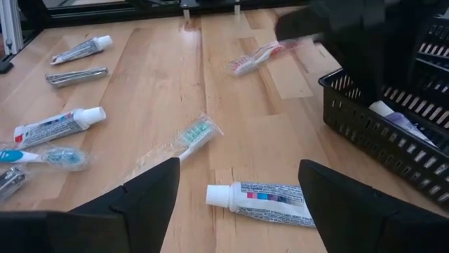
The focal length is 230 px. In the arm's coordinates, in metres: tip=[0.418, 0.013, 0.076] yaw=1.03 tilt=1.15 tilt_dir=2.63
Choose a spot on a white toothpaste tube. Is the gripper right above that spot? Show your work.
White toothpaste tube: at (270, 202)
Going straight down, the gripper lands at: (243, 237)
Error right in the image ≈ 0.021 m
Error up in the image ≈ 0.019 m
Image right, in the arm's axes = (cos(yaw), sin(yaw)) = (cos(1.03), sin(1.03)) = (0.515, 0.857)
Image up, in the arm's axes = (-sin(yaw), cos(yaw)) = (-0.857, 0.515)
Move = error right × image right + error up × image up = 0.021 × (0.515, 0.857) + 0.019 × (-0.857, 0.515) = (-0.005, 0.028) m
Goal = tip + move = (0.418, 0.013) + (-0.005, 0.028) = (0.413, 0.041) m
Distance to move = √((-0.005)² + 0.028²) = 0.028 m
Lined up (within 0.02 m)? 0.028 ≥ 0.02, so no
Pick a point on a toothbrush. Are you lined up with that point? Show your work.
Toothbrush: at (203, 130)
Going straight down, the gripper lands at: (243, 237)
Error right in the image ≈ -0.035 m
Error up in the image ≈ 0.098 m
Image right, in the arm's axes = (cos(yaw), sin(yaw)) = (cos(1.03), sin(1.03)) = (0.515, 0.857)
Image up, in the arm's axes = (-sin(yaw), cos(yaw)) = (-0.857, 0.515)
Move = error right × image right + error up × image up = -0.035 × (0.515, 0.857) + 0.098 × (-0.857, 0.515) = (-0.102, 0.020) m
Goal = tip + move = (0.418, 0.013) + (-0.102, 0.020) = (0.316, 0.033) m
Distance to move = √((-0.102)² + 0.020²) = 0.104 m
Lined up (within 0.02 m)? 0.104 ≥ 0.02, so no
